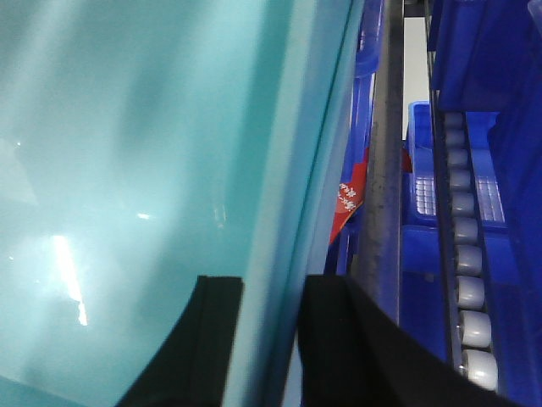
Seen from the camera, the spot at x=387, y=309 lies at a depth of 32.8 centimeters.
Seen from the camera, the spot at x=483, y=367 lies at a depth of 34.7 centimeters.
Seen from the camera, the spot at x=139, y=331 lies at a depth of 20.0 centimeters.
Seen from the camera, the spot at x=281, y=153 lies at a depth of 11.9 centimeters.
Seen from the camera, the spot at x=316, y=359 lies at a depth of 8.5 centimeters.
